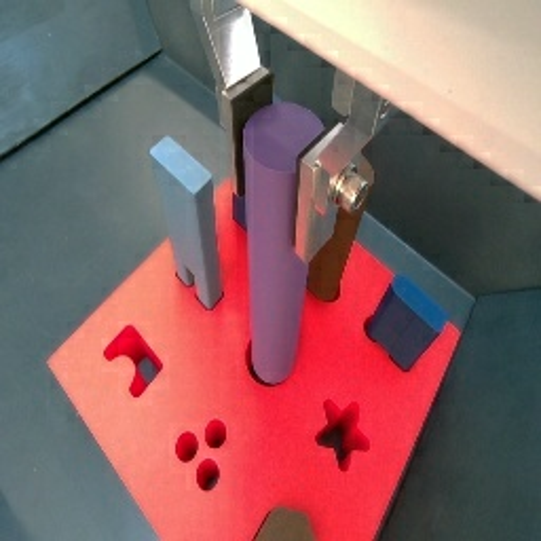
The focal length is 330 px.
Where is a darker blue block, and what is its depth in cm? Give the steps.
Position in the image: (406, 320)
Endpoints: (382, 345), (426, 296)
Apparent span = √((426 - 382)² + (345 - 296)²) = 66 px
Real span ≈ 4.7 cm
Depth = focal length × real span / apparent span = 330 × 4.7 / 66 = 23.5 cm
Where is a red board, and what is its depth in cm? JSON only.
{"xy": [265, 453], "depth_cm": 22.3}
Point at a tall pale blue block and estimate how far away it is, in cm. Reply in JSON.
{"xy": [187, 189], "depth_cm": 18.5}
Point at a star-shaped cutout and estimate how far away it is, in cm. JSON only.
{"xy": [343, 434], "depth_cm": 26.5}
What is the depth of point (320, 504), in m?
0.211
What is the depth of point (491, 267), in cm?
31.5
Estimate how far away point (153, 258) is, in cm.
28.4
